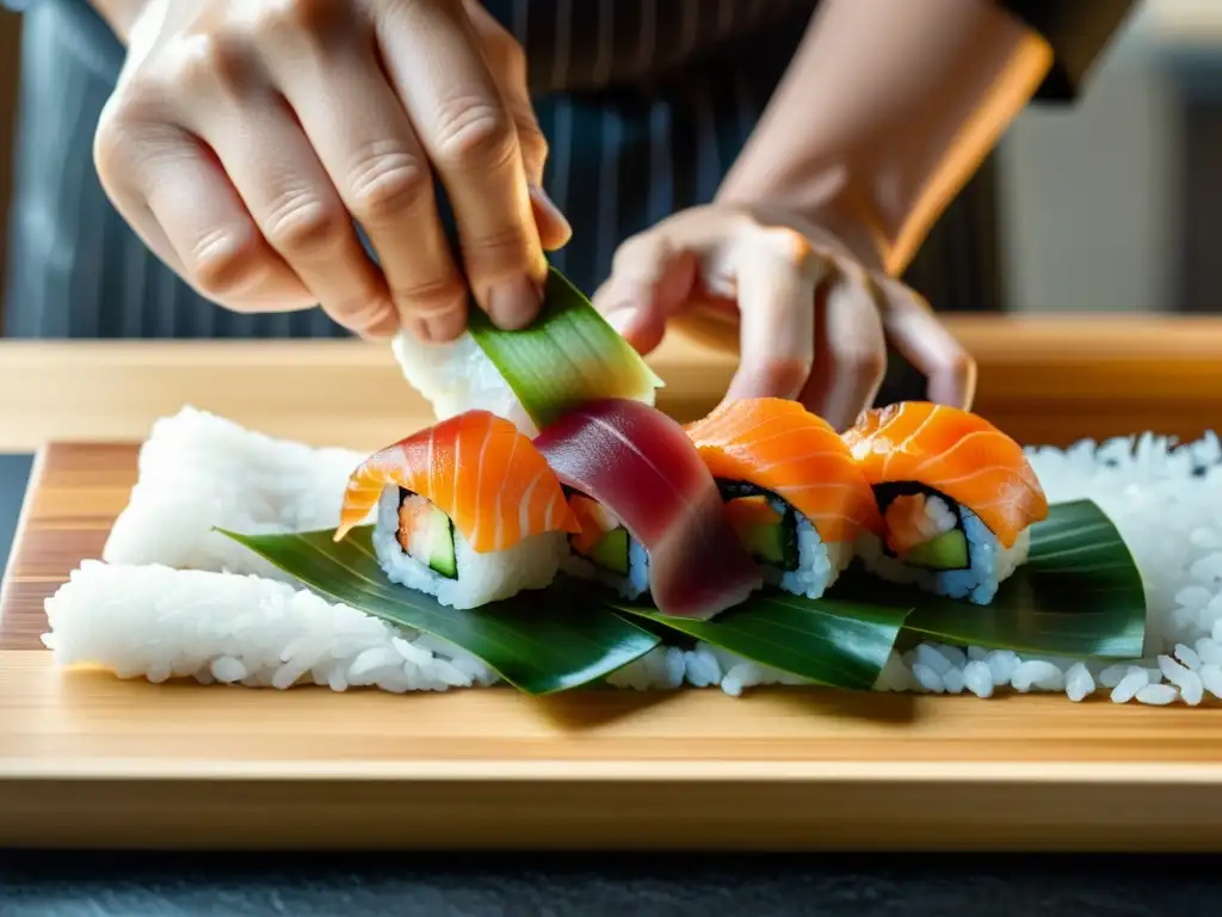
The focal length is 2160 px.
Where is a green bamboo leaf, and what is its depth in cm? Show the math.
Position in the image: (486, 632)
Edge pixels: (217, 529), (643, 654)
Apparent span = sqrt((643 - 217)^2 + (654 - 529)^2) = 444 px
Real span: about 8.8 cm
Distance from the camera = focal length * real span / apparent span = 2160 * 8.8 / 444 = 42.8 cm
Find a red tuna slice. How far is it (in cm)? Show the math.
Position in the image: (656, 502)
Edge pixels: (580, 408), (736, 602)
Apparent span = sqrt((736 - 580)^2 + (602 - 408)^2) = 249 px
Real span: about 5.0 cm
Distance from the camera = focal length * real span / apparent span = 2160 * 5.0 / 249 = 43.4 cm
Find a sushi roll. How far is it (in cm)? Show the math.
Position in the image: (462, 511)
Edge pixels: (347, 487), (574, 530)
Apparent span = sqrt((574 - 347)^2 + (530 - 487)^2) = 231 px
Real span: about 4.7 cm
Distance from the camera = focal length * real span / apparent span = 2160 * 4.7 / 231 = 43.9 cm
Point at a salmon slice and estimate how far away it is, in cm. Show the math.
Position in the image: (467, 481)
Edge pixels: (352, 472), (562, 492)
Apparent span = sqrt((562 - 352)^2 + (492 - 472)^2) = 211 px
Real span: about 4.2 cm
Distance from the camera = focal length * real span / apparent span = 2160 * 4.2 / 211 = 43.0 cm
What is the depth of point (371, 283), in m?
0.444
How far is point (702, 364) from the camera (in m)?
0.597
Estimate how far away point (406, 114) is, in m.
0.422
